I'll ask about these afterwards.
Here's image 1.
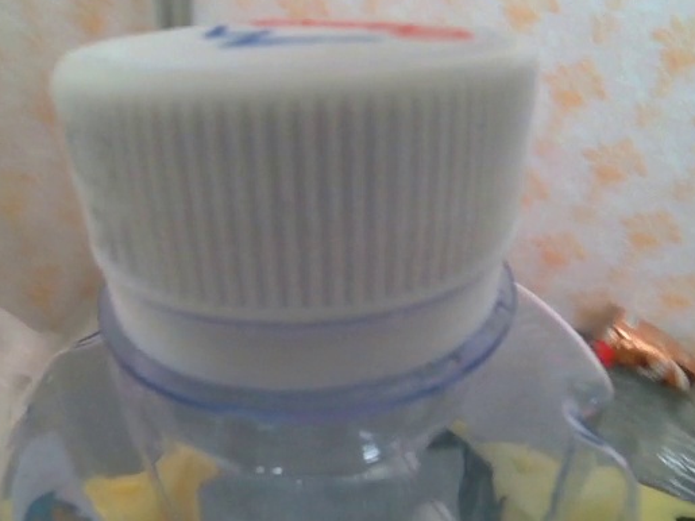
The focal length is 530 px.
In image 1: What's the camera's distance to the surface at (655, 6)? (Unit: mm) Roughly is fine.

Roughly 468 millimeters

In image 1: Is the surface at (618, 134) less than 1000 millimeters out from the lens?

Yes

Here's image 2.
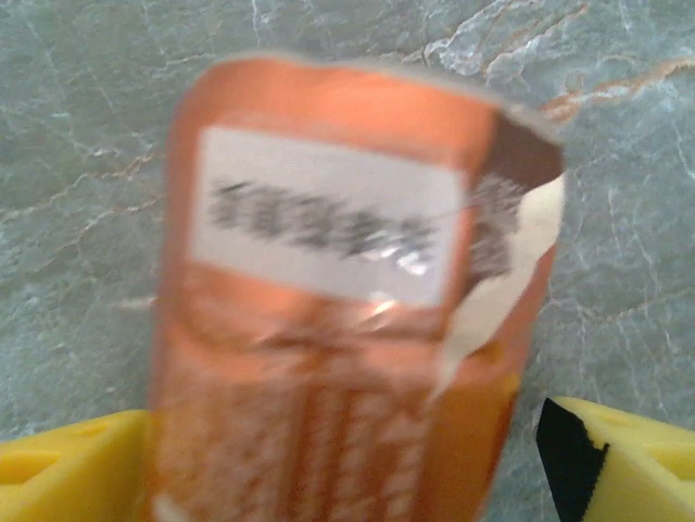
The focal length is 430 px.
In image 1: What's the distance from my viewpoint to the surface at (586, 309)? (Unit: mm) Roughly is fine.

Roughly 683 millimeters

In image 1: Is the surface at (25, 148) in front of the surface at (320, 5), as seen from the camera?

Yes

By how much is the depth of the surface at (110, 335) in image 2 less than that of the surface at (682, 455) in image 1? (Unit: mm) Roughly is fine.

430 millimeters

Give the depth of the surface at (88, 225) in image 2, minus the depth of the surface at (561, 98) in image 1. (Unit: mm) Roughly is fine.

-432 millimeters

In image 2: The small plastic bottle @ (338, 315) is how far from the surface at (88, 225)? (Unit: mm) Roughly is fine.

Roughly 73 millimeters

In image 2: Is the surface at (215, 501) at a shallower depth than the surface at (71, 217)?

Yes

